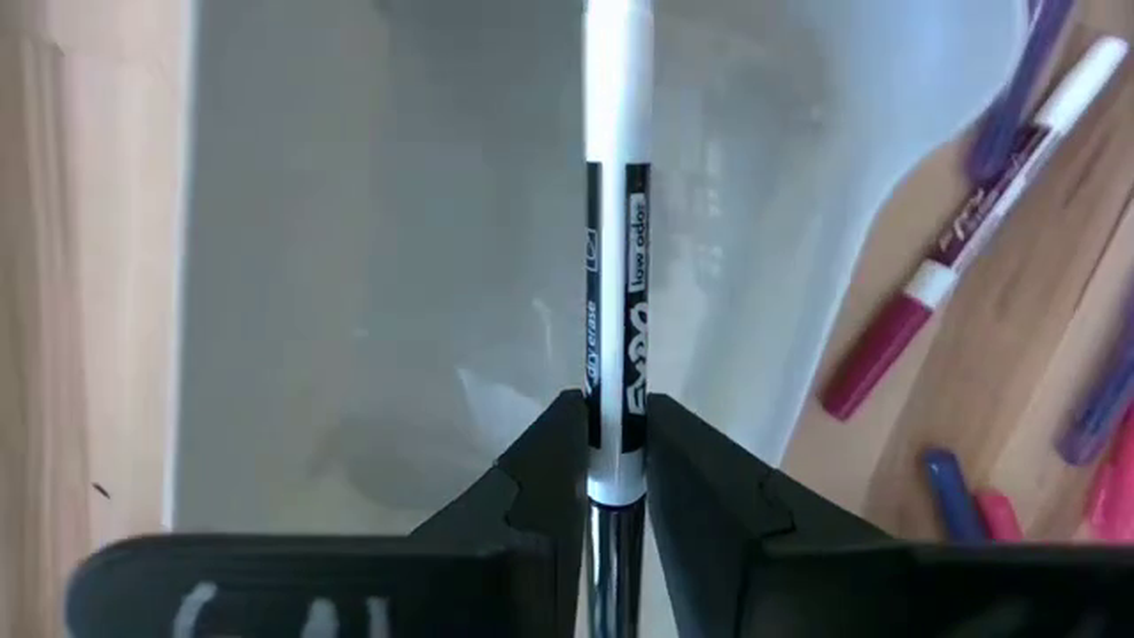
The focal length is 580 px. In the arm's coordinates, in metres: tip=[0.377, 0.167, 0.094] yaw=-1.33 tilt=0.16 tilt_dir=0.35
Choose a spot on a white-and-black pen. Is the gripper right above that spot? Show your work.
White-and-black pen: at (613, 266)
Where the gripper would land: (624, 424)
Error right in the picture ≈ -0.004 m
Error up in the picture ≈ 0.032 m
Picture right, in the arm's axes = (cos(yaw), sin(yaw)) = (cos(-1.33), sin(-1.33)) = (0.238, -0.971)
Picture up, in the arm's axes = (-sin(yaw), cos(yaw)) = (0.971, 0.238)
Move = error right · picture right + error up · picture up = -0.004 · (0.238, -0.971) + 0.032 · (0.971, 0.238) = (0.030, 0.011) m
New position = tip + move = (0.377, 0.167) + (0.030, 0.011) = (0.407, 0.178) m
Distance to move = √(0.030² + 0.011²) = 0.032 m
Lined up (within 0.02 m)? 0.032 ≥ 0.02, so no
